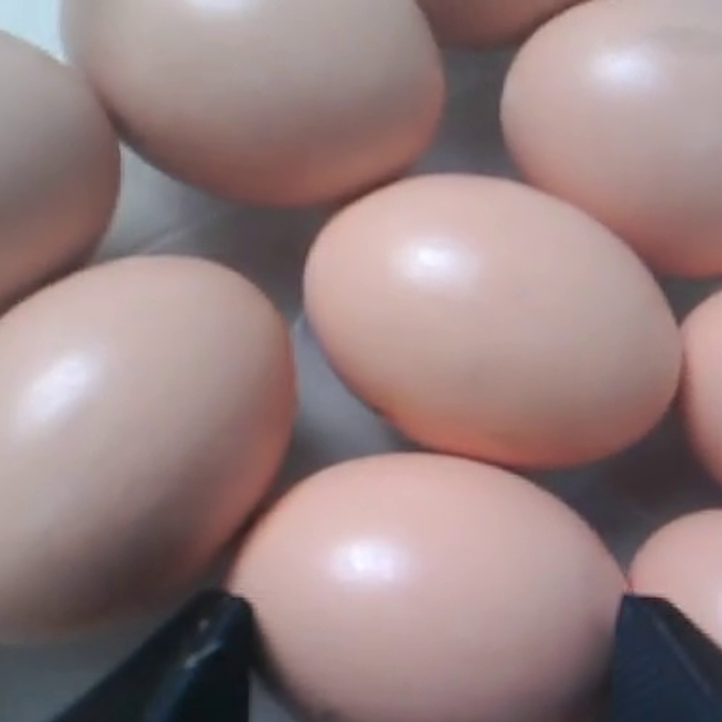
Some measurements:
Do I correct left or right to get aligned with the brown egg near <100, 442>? left
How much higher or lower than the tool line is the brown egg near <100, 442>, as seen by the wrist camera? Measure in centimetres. 3.3 up
